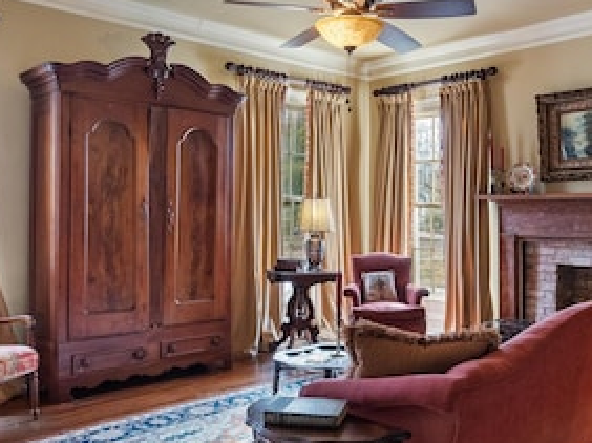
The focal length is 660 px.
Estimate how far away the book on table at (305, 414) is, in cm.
209.0
